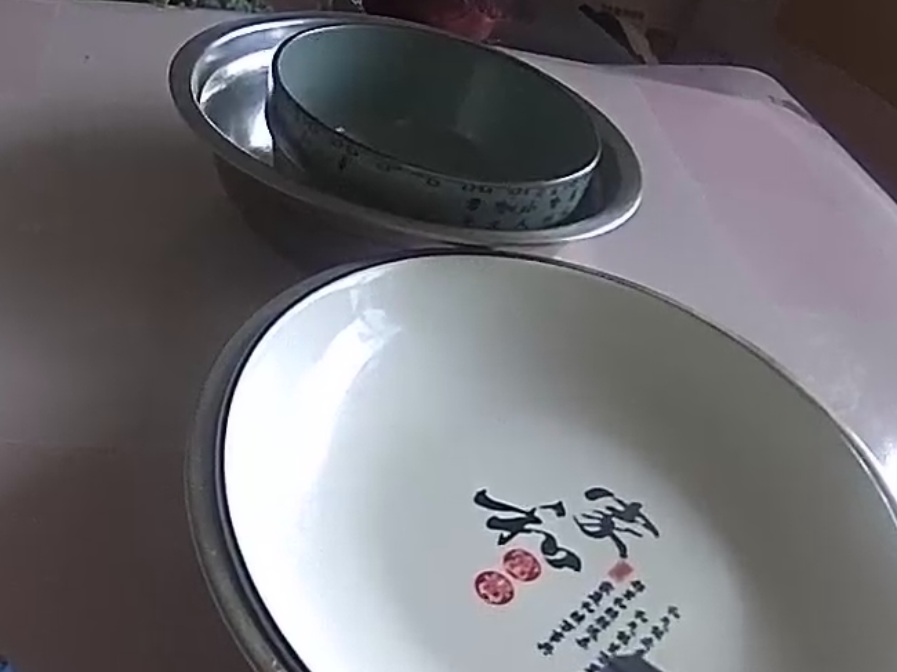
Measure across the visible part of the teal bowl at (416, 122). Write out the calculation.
Actual size ≈ 11.2 cm
Opposite edges: (272, 78), (593, 175)
Apparent size = sqrt((593 - 272)^2 + (175 - 78)^2) = 335 px
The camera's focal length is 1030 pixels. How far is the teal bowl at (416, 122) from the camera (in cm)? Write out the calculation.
Depth = focal length * actual size / apparent size = 1030 * 11.2 / 335 = 34.4 cm
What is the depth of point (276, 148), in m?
0.320
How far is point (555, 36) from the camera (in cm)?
71.6
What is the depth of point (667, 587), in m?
0.253
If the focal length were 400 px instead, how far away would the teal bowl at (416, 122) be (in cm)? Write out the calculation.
Depth = focal length * actual size / apparent size = 400 * 11.2 / 335 = 13.4 cm
